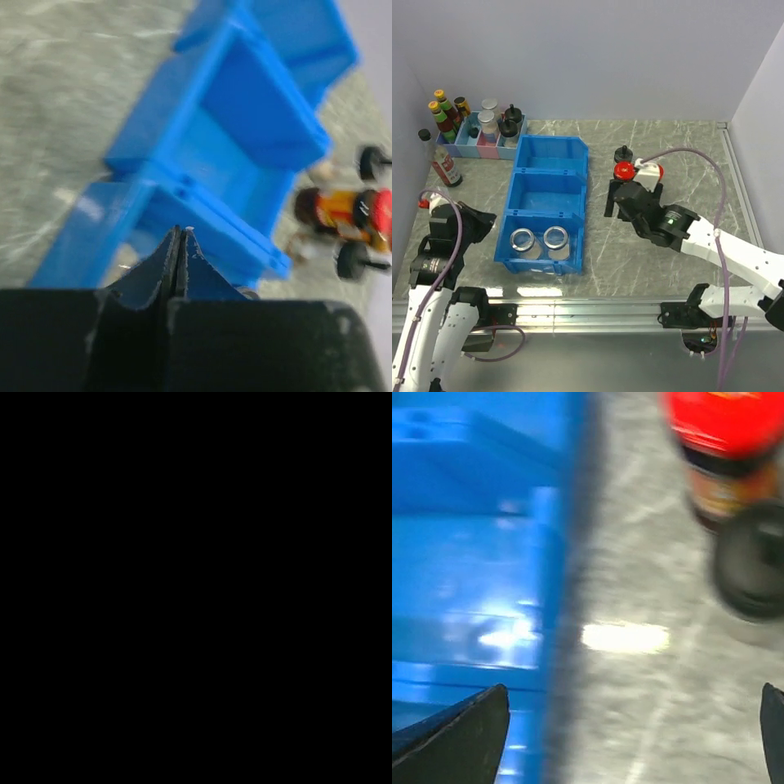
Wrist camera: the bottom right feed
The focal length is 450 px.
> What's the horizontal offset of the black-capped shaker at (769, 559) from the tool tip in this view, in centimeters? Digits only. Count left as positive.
-6
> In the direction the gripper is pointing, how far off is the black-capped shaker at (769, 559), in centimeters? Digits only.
9
